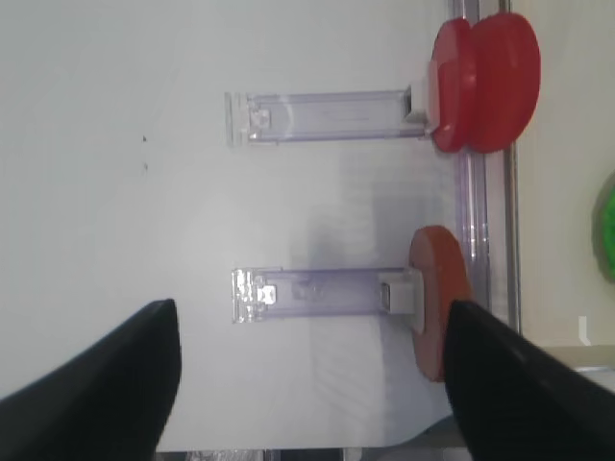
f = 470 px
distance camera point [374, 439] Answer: 34.3 centimeters.
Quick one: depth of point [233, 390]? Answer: 34.4 centimeters.
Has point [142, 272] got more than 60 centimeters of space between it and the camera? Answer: No.
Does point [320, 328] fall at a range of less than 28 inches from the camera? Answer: Yes.
